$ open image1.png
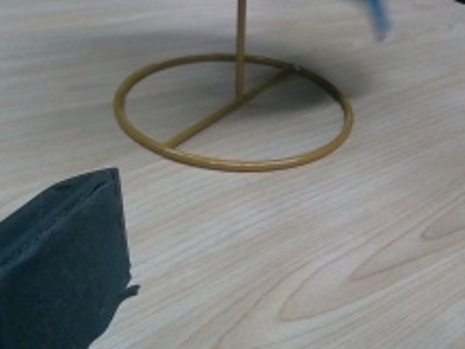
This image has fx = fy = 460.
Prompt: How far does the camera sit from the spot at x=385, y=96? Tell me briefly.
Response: I'd estimate 0.350m.

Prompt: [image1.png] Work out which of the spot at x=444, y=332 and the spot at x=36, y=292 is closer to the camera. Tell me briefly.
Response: The spot at x=36, y=292 is in front.

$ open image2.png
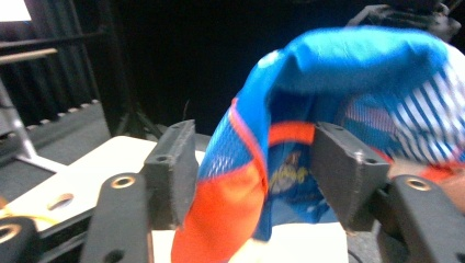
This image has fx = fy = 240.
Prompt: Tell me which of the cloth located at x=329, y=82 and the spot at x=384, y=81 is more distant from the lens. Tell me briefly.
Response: The farther one is the spot at x=384, y=81.

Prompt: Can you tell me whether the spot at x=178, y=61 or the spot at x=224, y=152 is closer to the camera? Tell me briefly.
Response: It looks like the spot at x=224, y=152 is nearer.

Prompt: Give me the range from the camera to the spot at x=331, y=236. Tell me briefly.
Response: Its depth is about 0.389m.

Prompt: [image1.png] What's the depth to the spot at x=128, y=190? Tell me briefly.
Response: It's roughly 0.244m from the lens.

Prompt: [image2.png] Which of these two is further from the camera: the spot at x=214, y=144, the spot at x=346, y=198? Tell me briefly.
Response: The spot at x=214, y=144, by depth.

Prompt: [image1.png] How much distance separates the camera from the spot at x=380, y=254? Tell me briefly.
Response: 0.210m, roughly.

